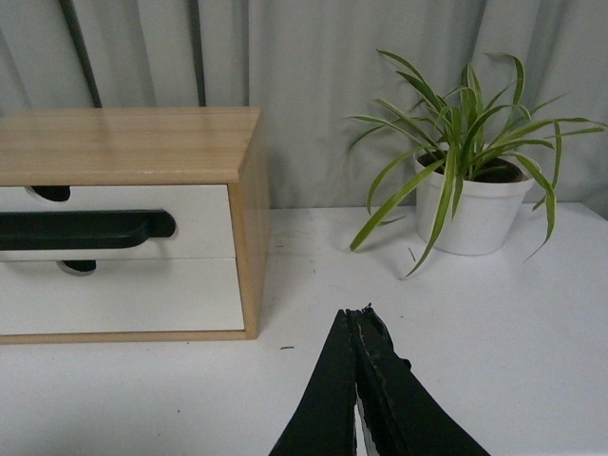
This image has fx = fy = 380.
distance from the white pot at (473, 208) to the point at (20, 320) is roughly 580 mm
Of the white pot at (473, 208) and the point at (20, 320), the one farther from the camera is the white pot at (473, 208).
The distance between the lens and the point at (553, 88) is 586 mm.
The camera depth at the point at (433, 307) is 490 mm.
From where the picture was taken, the point at (252, 379) is about 396 mm away.
